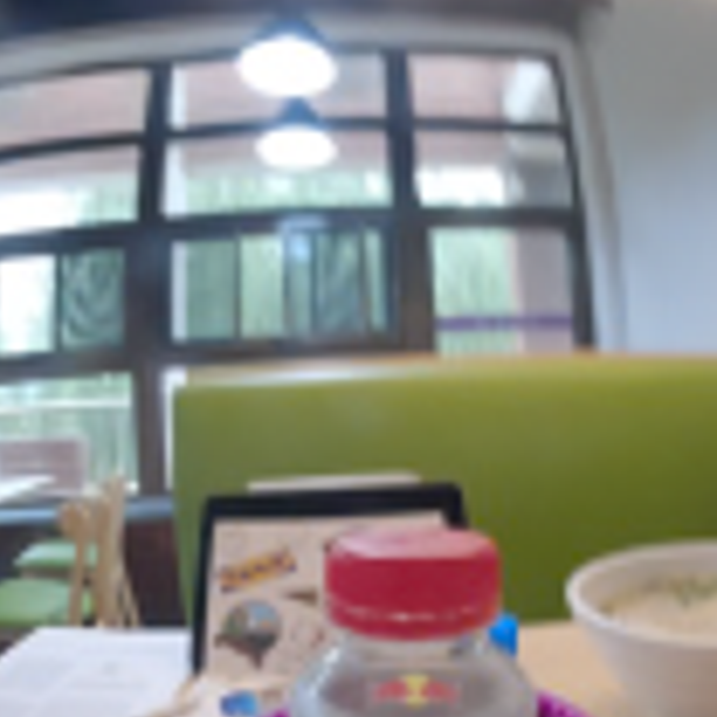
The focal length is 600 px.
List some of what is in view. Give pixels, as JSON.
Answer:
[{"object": "white bowl", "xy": [713, 630]}]

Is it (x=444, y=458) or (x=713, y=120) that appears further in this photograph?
(x=713, y=120)

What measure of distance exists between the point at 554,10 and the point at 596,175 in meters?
1.09

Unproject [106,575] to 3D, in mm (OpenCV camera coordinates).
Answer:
(-883, 707, 1848)

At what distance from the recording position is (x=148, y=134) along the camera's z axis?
2977 millimetres

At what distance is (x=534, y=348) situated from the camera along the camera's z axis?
3.06 metres

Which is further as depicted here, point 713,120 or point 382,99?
point 382,99

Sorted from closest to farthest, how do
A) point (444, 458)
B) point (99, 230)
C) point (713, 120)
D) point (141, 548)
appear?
point (444, 458)
point (713, 120)
point (141, 548)
point (99, 230)

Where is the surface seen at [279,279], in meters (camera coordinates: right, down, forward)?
(-0.403, -0.409, 3.026)

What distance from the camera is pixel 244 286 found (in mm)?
3008

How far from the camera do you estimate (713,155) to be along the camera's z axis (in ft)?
5.90

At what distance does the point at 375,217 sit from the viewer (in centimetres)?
307.6

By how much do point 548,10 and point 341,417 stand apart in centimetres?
307.3

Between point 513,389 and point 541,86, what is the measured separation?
2802 mm

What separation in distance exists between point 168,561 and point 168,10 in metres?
2.97

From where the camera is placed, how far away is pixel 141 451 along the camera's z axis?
287.2 cm

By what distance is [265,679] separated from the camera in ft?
1.46

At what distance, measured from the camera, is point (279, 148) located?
2325 mm
